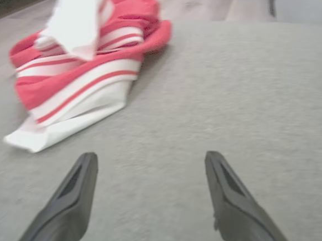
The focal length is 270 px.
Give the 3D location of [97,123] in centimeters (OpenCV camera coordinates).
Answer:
(-5.2, 0.3, 22.0)

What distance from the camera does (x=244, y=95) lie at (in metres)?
0.234

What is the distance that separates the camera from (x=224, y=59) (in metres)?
0.293

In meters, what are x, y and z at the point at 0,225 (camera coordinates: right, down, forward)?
(-0.097, 0.063, 0.155)

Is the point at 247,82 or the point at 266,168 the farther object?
the point at 247,82

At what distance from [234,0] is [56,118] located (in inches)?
83.01

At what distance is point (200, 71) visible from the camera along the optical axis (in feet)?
0.896

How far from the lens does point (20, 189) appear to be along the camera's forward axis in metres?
0.175

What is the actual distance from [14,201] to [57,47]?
0.507 feet

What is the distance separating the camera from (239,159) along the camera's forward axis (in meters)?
0.180

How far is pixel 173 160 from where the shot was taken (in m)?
0.184

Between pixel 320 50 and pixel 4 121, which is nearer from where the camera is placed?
pixel 4 121

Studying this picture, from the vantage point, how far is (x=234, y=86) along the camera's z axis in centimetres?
24.6

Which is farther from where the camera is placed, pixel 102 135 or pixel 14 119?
pixel 14 119

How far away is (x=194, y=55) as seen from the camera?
30.6 cm

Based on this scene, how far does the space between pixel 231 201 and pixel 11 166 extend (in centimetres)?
17.2

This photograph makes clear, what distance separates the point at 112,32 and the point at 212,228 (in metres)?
0.207

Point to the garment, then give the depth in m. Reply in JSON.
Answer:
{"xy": [83, 71], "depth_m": 0.219}
